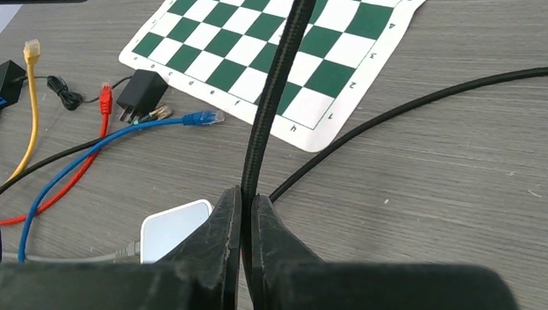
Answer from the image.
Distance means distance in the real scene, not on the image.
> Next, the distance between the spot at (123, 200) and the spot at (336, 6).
30.2 centimeters.
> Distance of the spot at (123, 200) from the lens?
37.8 centimeters.
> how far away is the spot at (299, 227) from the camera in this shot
30.5 centimeters.
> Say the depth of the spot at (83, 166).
41.6 centimeters.
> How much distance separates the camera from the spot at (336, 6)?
40.9 centimeters.
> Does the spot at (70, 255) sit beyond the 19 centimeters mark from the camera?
Yes.
